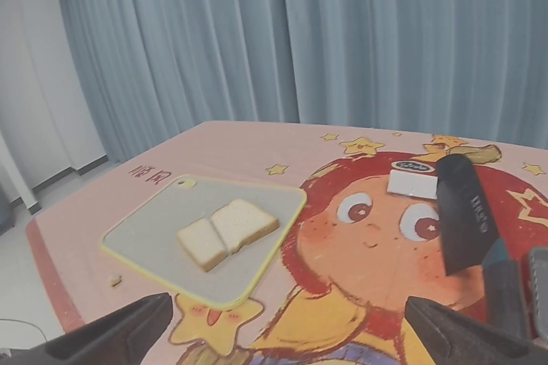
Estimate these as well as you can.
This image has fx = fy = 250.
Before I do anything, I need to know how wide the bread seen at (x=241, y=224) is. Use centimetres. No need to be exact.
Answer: About 6cm.
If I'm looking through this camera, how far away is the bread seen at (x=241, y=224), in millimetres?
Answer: About 284mm.
